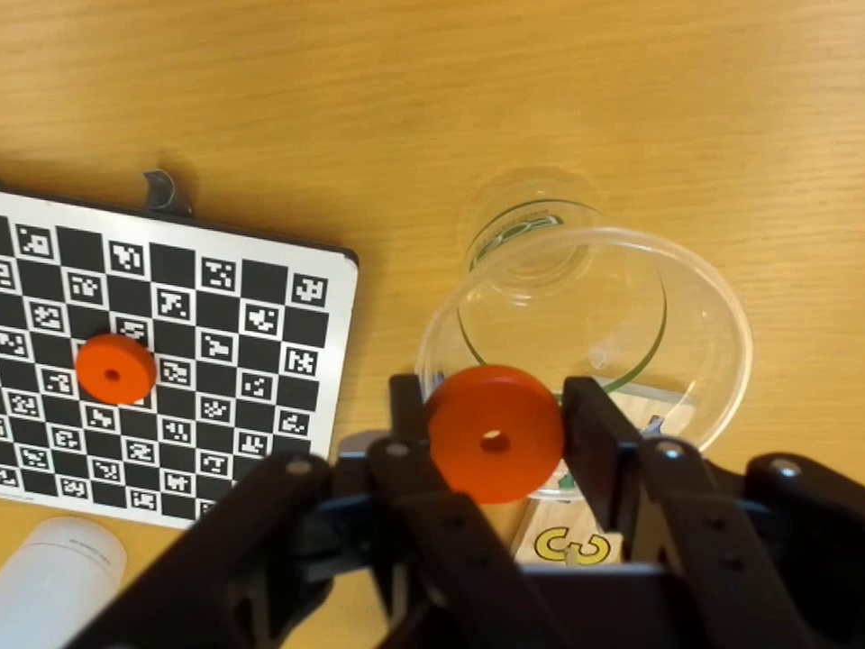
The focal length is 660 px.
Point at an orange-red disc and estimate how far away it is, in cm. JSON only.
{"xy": [495, 406], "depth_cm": 15.9}
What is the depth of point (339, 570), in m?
0.119
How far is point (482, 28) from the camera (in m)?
0.248
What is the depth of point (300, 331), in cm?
30.1
